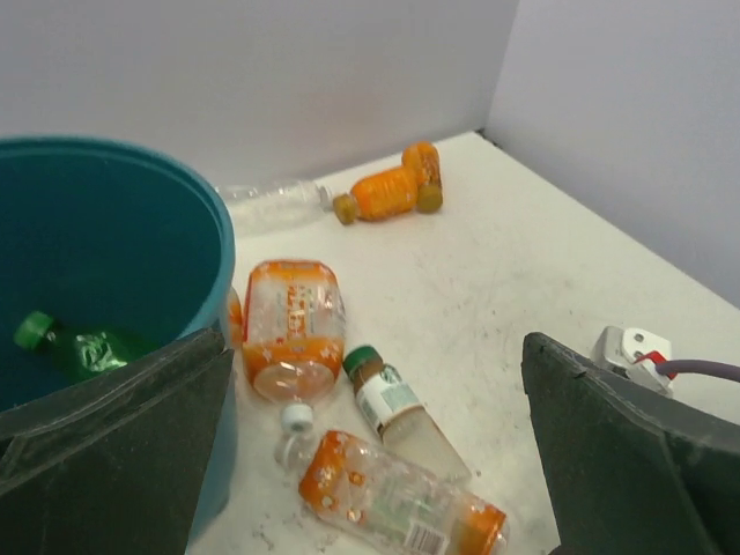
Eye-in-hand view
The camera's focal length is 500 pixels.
Q1. i need the depth for the green bottle at (x=90, y=352)
Measure in centimeters. Don't use digits.
A1. forty centimetres

Q2. how far sideways is the green bottle at (x=90, y=352) from the tool tip
Measure in centimeters. Don't use digits.
A2. left twenty-four centimetres

